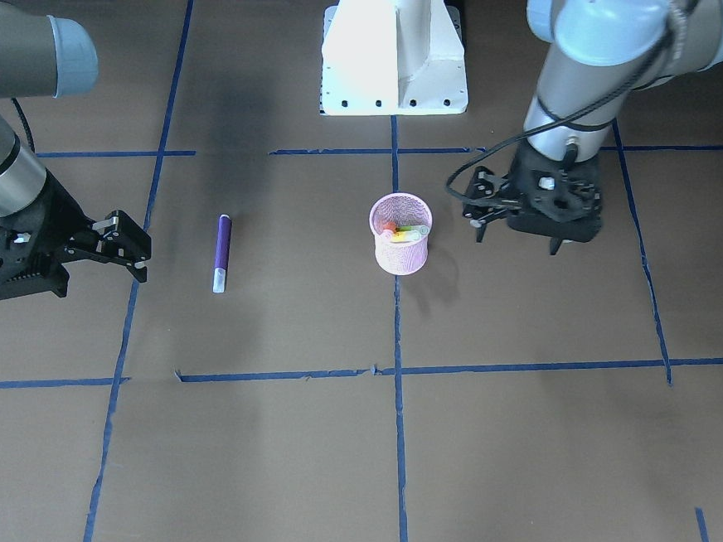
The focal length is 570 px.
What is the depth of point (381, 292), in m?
0.883
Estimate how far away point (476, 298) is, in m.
0.889
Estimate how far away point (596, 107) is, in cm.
48.0
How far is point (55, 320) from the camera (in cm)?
84.4
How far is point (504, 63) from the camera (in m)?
1.089
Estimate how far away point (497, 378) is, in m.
0.839
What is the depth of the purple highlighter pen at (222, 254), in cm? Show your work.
Edges: (217, 293), (227, 215)
Actual span ≈ 13.0 cm
Span in pixels = sqrt((227 - 217)^2 + (293 - 215)^2) = 79 px
Depth = focal length * actual span / span in pixels = 570 * 13.0 / 79 = 93.8 cm
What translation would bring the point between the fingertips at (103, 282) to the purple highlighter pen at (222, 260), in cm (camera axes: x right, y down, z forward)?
6.0, -4.1, 21.2
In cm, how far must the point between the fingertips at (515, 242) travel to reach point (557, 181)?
15.4
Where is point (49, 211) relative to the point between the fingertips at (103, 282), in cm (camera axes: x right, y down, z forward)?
3.3, -6.0, -14.2
